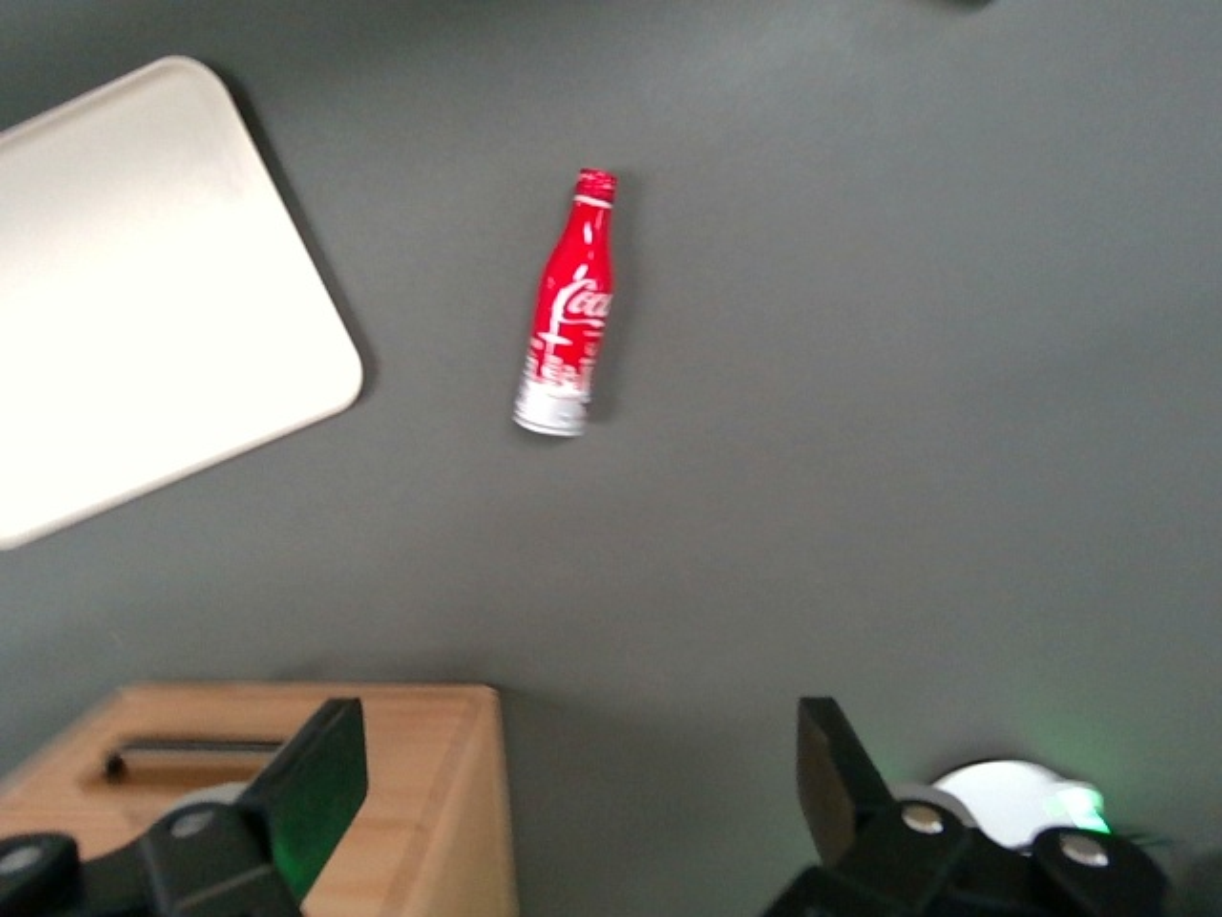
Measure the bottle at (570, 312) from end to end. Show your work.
Real span: about 18.6 cm
Opposite edges: (545, 432), (601, 172)
Span in the image = sqrt((601 - 545)^2 + (432 - 172)^2) = 266 px
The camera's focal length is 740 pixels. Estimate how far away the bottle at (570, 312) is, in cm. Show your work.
Depth = focal length * real span / span in the image = 740 * 18.6 / 266 = 51.7 cm
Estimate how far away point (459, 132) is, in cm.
52.6
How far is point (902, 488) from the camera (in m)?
0.59
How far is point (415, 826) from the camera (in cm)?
49.7
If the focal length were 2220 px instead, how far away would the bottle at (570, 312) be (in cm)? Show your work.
Depth = focal length * real span / span in the image = 2220 * 18.6 / 266 = 155.2 cm
